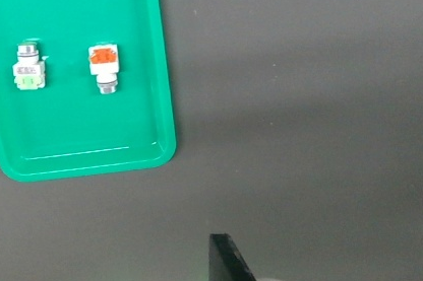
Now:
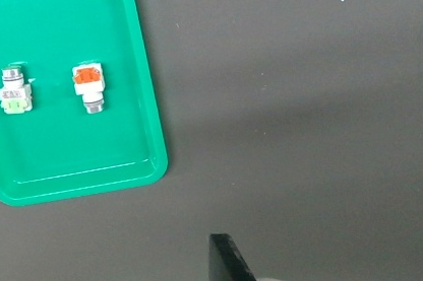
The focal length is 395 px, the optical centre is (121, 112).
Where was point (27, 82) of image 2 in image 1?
[42, 59]
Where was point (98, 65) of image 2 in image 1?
[114, 46]
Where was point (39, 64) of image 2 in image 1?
[54, 42]
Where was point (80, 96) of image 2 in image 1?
[95, 76]
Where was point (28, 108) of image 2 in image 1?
[42, 85]
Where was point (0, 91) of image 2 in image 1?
[15, 67]
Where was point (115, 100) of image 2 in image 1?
[128, 82]
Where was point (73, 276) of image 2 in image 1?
[73, 253]
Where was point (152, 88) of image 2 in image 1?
[166, 72]
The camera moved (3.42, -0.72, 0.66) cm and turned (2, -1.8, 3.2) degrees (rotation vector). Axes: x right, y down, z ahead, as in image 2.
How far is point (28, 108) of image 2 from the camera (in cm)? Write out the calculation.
Match in image 1: (42, 85)
Lens distortion: small
With the camera's turn undone = (42, 85) rotated by (-2, 1.8, -3.2) degrees = (54, 103)
Parallax in x = 54 - 28 = 26 px
Pixels from centre = 54 - 121 = -67 px
Depth = (focal length * move right - pixels from centre * move ahead) / parallax = (395 * 3.42 - (-67) * 0.66) / 26 = (1350.9 - (-44.22)) / 26 = 1395.12 / 26 = 53.7 cm
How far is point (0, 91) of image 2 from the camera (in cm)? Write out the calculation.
Match in image 1: (15, 67)
Lens distortion: small
With the camera's turn undone = (15, 67) rotated by (-2, 1.8, -3.2) degrees = (27, 87)
Parallax in x = 27 - 0 = 27 px
Pixels from centre = 27 - 121 = -94 px
Depth = (focal length * move right - pixels from centre * move ahead) / parallax = (395 * 3.42 - (-94) * 0.66) / 27 = (1350.9 - (-62.04)) / 27 = 1412.94 / 27 = 52.3 cm
